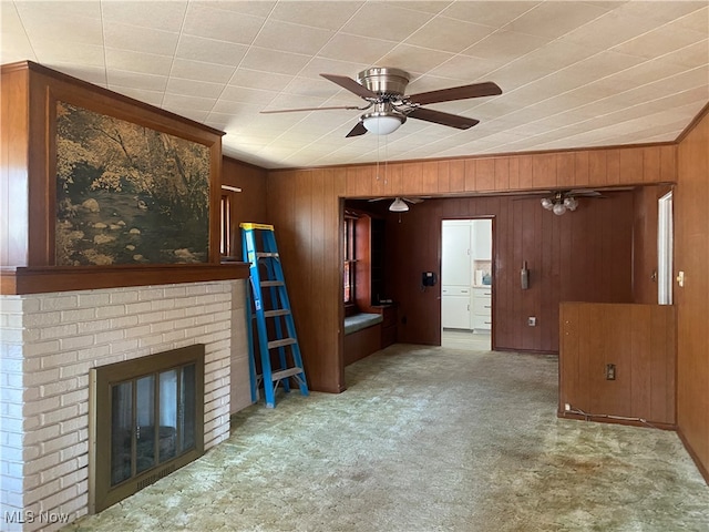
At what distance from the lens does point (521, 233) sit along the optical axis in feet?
25.6

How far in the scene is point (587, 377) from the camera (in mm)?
4516

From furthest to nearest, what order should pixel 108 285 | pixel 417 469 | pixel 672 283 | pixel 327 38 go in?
1. pixel 672 283
2. pixel 417 469
3. pixel 108 285
4. pixel 327 38

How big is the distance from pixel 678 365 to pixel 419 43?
3589 millimetres

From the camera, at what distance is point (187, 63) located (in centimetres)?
255

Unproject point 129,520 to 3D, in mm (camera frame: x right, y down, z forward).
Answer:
(-1240, 1398, 2732)

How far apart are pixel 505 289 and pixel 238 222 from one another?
4.67 meters

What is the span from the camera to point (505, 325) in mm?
7914

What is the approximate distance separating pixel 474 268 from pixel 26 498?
829cm

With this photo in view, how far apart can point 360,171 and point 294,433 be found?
269 centimetres

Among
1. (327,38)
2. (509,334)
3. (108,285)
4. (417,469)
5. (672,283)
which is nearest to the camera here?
(327,38)

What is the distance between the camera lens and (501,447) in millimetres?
3812

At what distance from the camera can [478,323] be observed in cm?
966

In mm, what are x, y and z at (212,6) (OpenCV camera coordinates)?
(-559, -1021, 1952)

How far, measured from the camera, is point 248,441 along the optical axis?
3914 mm

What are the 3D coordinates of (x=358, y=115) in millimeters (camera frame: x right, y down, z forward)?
(27, -1046, 3463)

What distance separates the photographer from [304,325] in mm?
5488

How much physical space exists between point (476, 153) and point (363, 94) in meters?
2.45

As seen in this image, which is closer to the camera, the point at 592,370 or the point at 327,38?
the point at 327,38

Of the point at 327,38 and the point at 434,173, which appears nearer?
the point at 327,38

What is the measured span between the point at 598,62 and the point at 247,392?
13.1 ft

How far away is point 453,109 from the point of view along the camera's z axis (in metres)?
3.26

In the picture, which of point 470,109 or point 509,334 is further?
point 509,334
